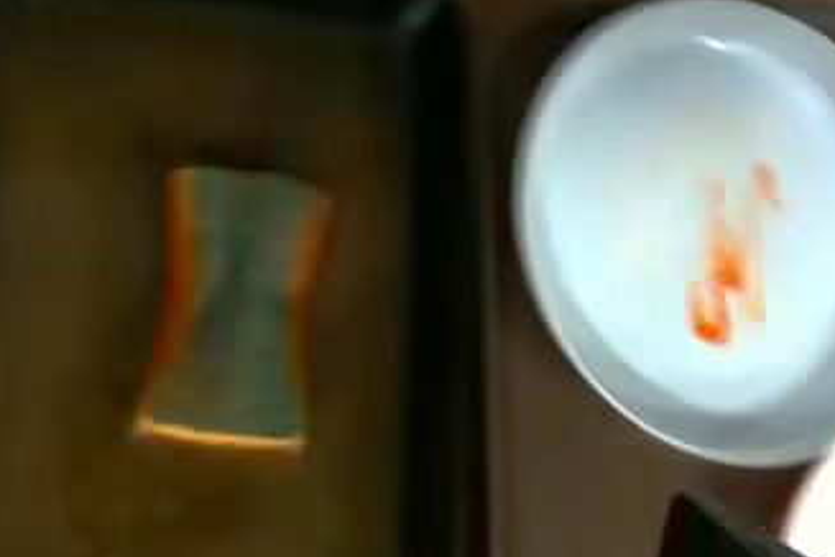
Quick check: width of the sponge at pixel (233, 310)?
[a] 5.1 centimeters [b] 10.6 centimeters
[a]

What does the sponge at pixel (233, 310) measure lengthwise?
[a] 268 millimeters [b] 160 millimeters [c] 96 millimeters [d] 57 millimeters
[c]

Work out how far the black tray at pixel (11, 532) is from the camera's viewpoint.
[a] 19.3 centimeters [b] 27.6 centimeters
[b]

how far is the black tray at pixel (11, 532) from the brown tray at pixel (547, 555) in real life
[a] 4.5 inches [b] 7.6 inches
[b]

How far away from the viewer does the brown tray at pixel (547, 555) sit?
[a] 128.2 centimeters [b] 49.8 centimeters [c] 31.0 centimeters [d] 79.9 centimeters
[c]

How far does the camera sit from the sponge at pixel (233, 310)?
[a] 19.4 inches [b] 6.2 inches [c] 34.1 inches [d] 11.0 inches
[d]

